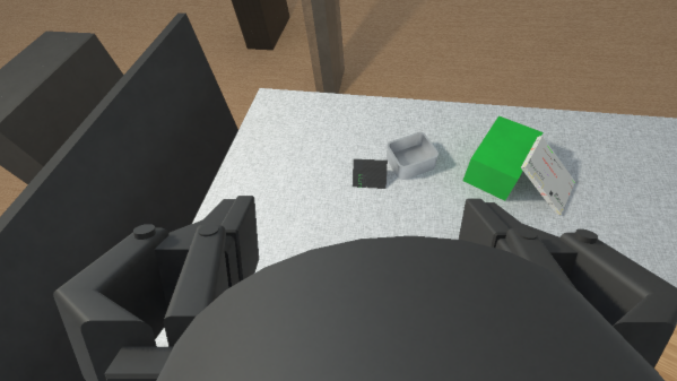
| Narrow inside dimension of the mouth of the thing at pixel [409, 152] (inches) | 2.5 |
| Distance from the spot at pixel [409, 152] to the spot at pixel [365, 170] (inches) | 4.4 |
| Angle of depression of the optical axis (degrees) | 56 |
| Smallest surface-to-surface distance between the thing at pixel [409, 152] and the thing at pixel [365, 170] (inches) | 0.6 |
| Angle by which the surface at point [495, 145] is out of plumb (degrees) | 90 |
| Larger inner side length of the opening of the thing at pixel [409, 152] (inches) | 3.0 |
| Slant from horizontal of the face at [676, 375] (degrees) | 0 |
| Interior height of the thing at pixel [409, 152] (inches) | 1.4 |
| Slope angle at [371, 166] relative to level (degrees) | 46 |
